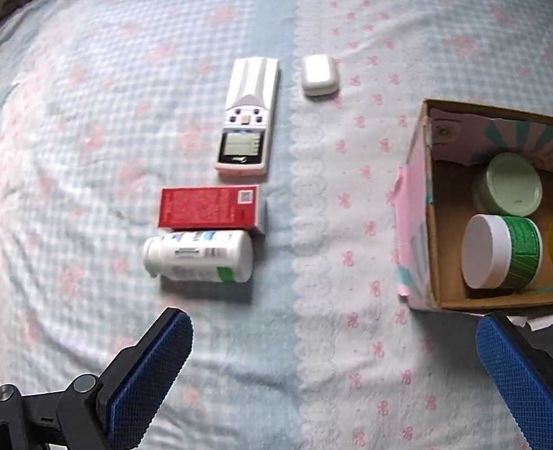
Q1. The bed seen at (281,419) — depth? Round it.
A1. 29 centimetres

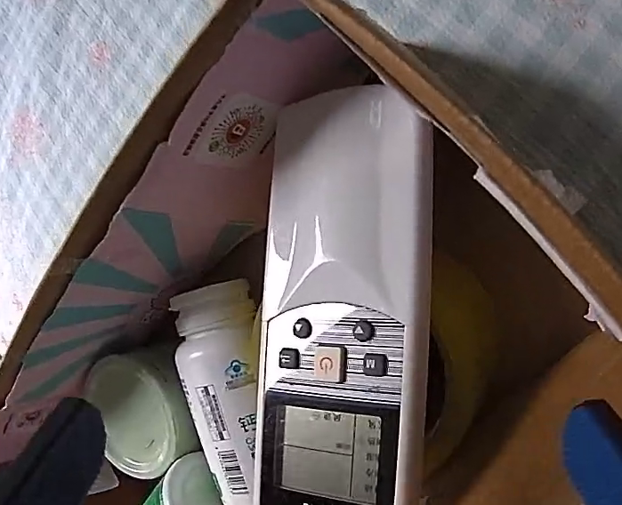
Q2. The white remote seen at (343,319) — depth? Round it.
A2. 17 centimetres

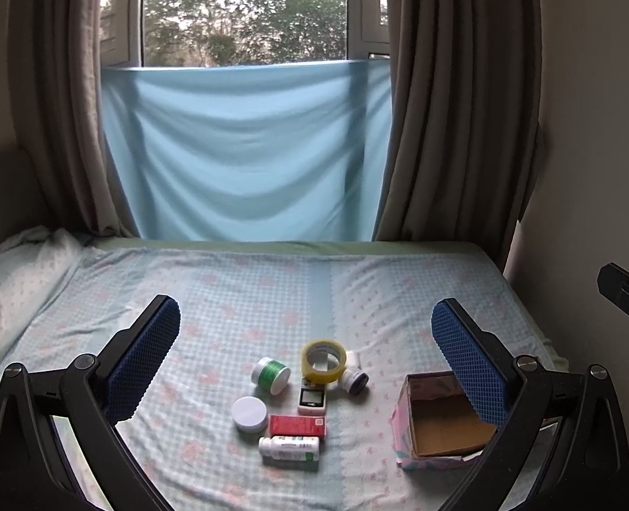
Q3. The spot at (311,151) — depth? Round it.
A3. 111 centimetres

